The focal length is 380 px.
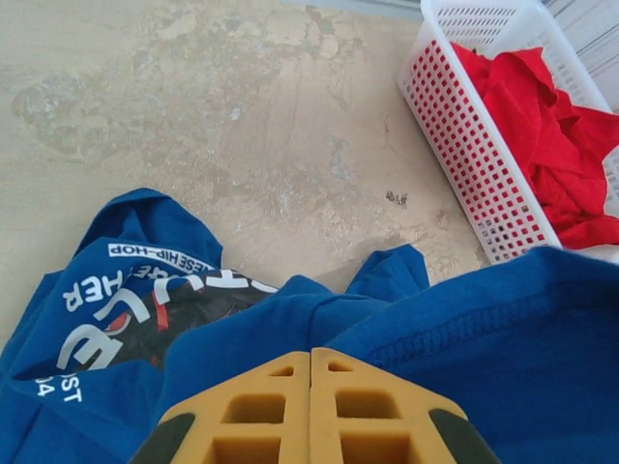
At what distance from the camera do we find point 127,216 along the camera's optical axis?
10.87 inches

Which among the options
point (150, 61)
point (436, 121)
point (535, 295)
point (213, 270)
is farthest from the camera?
point (436, 121)

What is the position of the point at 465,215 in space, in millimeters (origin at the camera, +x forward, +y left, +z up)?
(466, -199, 18)

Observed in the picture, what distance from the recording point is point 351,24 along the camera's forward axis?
0.493 metres

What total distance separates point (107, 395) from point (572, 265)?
21.0 centimetres

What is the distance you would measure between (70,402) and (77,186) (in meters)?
0.169

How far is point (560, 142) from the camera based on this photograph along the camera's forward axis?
44.0cm

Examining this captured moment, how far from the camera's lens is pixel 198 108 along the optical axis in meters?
0.356

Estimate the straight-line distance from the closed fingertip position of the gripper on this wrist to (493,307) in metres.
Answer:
0.050

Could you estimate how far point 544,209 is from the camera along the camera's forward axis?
451 mm

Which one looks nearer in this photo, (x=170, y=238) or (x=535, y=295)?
(x=535, y=295)

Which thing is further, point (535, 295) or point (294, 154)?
point (294, 154)

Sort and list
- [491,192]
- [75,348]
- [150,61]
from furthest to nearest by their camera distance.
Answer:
[491,192] > [150,61] > [75,348]

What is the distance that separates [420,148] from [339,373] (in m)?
0.436

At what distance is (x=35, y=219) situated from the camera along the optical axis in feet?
0.881

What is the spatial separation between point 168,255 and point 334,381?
0.207 meters

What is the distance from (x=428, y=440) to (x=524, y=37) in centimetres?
63.6

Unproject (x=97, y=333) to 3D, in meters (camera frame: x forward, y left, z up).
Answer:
(0.219, 0.122, -0.061)

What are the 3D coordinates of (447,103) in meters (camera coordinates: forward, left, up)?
(0.412, -0.156, 0.138)

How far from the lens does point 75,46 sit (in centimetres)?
32.3

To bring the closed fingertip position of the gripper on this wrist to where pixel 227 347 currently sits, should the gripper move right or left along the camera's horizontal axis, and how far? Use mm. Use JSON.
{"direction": "left", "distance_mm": 32}

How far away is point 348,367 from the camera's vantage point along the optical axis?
3.16 inches

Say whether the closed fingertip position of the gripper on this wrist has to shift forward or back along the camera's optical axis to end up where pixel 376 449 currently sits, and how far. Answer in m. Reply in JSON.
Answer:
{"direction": "back", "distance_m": 0.035}

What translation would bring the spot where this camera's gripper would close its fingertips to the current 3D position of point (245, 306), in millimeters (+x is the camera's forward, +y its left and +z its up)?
(163, 42, -18)

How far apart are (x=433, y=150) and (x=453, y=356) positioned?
1.328 ft

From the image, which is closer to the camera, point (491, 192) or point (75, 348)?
point (75, 348)

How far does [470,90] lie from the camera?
37.0 centimetres
